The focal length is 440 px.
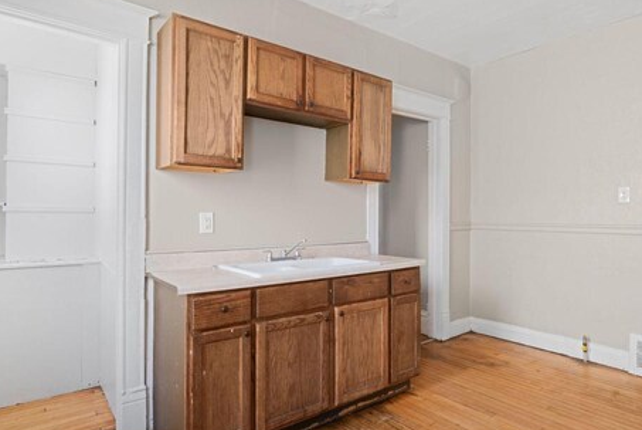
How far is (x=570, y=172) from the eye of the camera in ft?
11.0

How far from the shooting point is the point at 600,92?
3147mm

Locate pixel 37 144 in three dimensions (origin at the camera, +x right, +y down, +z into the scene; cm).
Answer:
(-182, -47, 307)

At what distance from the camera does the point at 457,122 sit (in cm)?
400

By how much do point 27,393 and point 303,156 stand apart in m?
2.25

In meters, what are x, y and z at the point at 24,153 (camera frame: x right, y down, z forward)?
(-1.88, -0.40, 3.03)

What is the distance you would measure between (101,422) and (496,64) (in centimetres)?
405

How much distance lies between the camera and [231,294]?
206cm

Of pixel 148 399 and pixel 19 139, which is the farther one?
pixel 19 139

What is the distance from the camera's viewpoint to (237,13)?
2714mm

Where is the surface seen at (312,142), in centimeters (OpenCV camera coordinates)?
(-5, -51, 306)

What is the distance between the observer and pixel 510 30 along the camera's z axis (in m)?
3.29

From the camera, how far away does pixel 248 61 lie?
2.40 m

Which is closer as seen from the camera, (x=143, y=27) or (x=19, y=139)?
(x=143, y=27)

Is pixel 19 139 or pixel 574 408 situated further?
pixel 19 139

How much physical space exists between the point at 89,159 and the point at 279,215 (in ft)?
4.62

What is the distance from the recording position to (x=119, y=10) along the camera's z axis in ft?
7.66

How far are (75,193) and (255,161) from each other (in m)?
1.32

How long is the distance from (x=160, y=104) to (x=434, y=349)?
9.15 ft

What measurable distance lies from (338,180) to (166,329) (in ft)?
4.84

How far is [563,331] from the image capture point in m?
3.40
